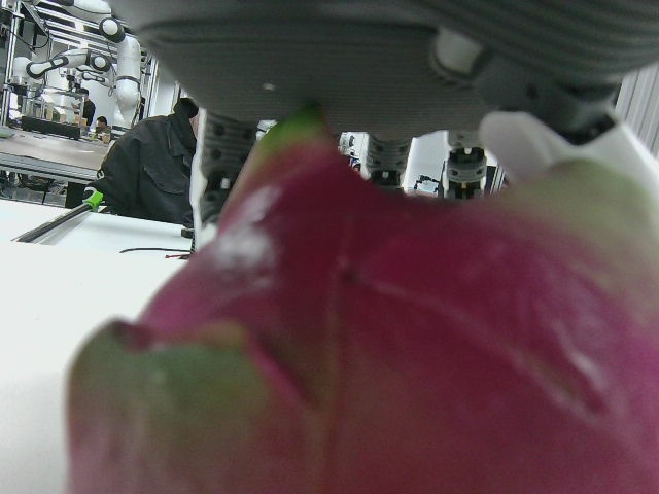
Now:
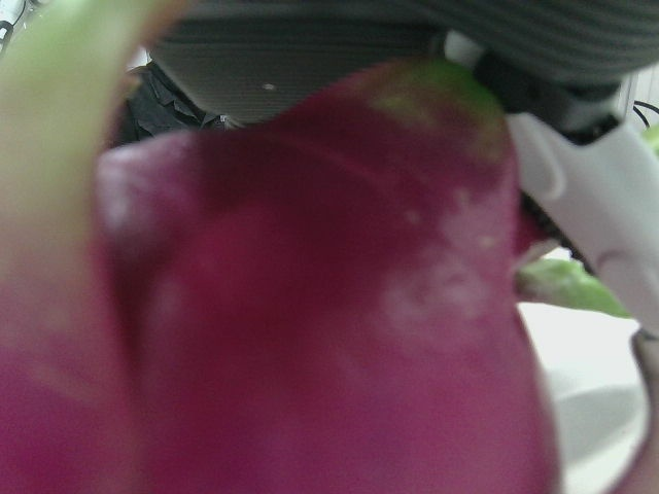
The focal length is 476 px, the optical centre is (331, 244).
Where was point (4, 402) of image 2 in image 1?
out of view
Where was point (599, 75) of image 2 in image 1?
on the gripper
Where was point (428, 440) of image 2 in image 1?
out of view
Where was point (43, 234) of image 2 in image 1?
out of view
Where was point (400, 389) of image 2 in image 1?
out of view
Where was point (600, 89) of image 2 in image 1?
on the gripper
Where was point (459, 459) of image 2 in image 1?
out of view
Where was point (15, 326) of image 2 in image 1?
out of view
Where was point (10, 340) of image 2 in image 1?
out of view
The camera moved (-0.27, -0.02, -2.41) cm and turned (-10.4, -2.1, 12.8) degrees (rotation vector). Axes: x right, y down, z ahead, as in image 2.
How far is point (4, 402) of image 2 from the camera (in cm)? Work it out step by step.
Same point in image 1: out of view, so can't triangulate
Depth by eye ≈ 6.4 cm
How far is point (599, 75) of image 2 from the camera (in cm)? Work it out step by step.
Same point in image 1: it moves with the camera, so can't triangulate
Depth by eye ≈ 7.8 cm
